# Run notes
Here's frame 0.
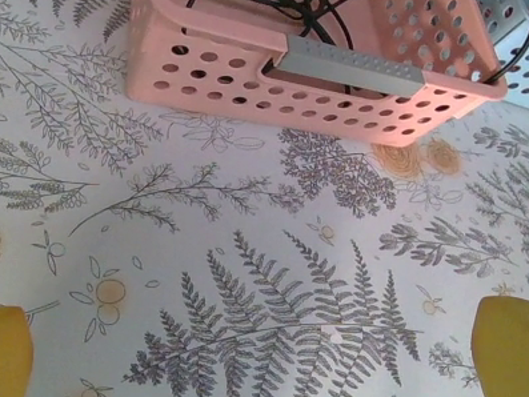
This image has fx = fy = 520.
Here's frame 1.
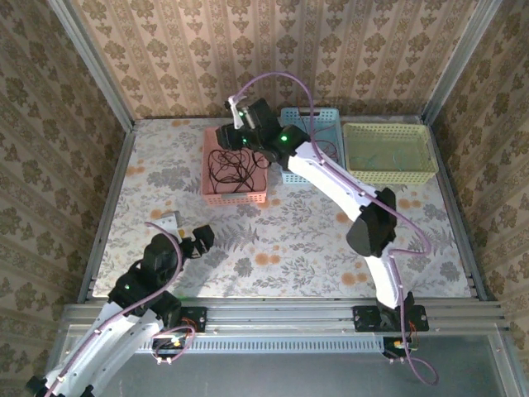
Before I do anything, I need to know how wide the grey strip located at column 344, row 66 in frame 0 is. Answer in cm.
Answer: 1.7 cm
